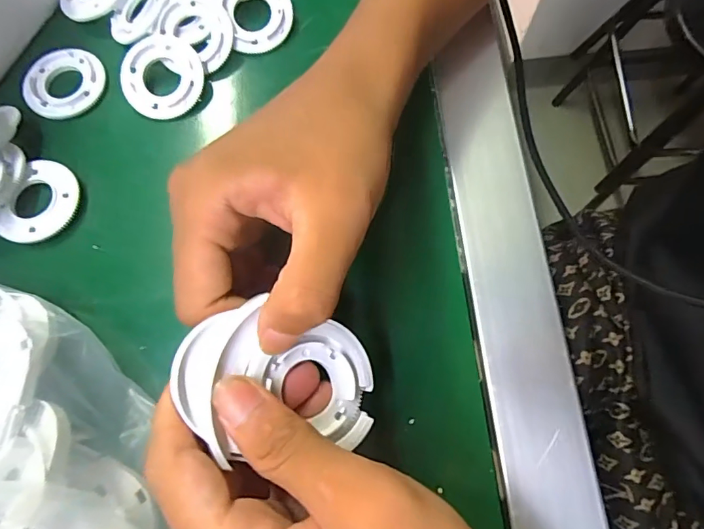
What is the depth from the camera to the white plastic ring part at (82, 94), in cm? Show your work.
Edge pixels: (22, 83), (106, 82)
True span parallel to the image plane ≈ 4.5 cm
Span in the image = √((106 - 22)² + (83 - 82)²) = 84 px
Focal length ≈ 470 px
Distance from the camera = focal length · true span / span in the image = 470 · 4.5 / 84 = 25.2 cm
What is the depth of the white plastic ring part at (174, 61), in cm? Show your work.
Edge pixels: (162, 34), (162, 120)
True span parallel to the image plane ≈ 4.6 cm
Span in the image = 120 - 34 = 86 px
Distance from the camera = focal length · true span / span in the image = 470 · 4.6 / 86 = 25.1 cm
